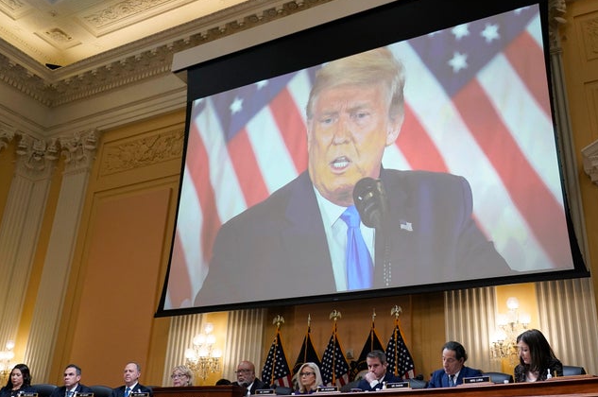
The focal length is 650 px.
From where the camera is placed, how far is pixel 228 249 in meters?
7.48

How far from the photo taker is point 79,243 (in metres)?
9.40

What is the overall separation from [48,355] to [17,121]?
12.4 feet

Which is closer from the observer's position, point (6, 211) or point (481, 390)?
point (481, 390)

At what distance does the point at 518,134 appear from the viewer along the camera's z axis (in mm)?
6156

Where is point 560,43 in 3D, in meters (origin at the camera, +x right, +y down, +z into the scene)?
(2.76, -1.63, 6.85)

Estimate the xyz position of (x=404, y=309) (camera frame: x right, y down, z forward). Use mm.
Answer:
(1058, 1110, 6456)

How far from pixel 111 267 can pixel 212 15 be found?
377 centimetres

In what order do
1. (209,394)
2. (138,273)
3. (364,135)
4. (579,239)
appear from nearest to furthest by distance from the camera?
(209,394) < (579,239) < (364,135) < (138,273)

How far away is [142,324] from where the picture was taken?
8.17m

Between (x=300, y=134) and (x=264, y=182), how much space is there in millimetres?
700

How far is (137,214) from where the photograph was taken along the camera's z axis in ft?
29.4

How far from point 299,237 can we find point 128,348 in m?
2.85

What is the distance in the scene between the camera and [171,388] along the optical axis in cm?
455

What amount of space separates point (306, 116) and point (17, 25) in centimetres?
557

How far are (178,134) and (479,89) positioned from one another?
445 centimetres

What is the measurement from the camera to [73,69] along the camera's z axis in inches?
404

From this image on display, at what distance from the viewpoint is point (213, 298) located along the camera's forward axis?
731 centimetres

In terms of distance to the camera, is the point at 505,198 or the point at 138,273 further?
the point at 138,273

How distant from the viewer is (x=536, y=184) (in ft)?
19.3

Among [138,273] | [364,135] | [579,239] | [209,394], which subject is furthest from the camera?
[138,273]

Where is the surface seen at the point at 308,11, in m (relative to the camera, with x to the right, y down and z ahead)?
(0.12, -2.33, 8.08)

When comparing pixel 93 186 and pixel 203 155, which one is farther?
pixel 93 186
